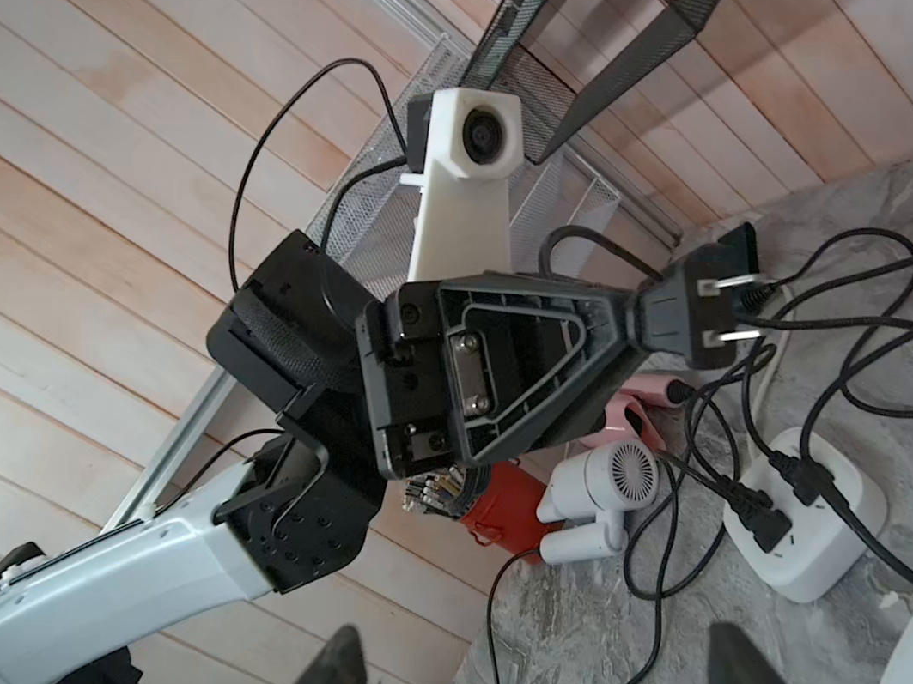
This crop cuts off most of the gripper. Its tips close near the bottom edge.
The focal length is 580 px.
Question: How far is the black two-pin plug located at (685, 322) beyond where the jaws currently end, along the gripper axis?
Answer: 79 millimeters

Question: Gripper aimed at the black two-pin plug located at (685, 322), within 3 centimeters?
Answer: no

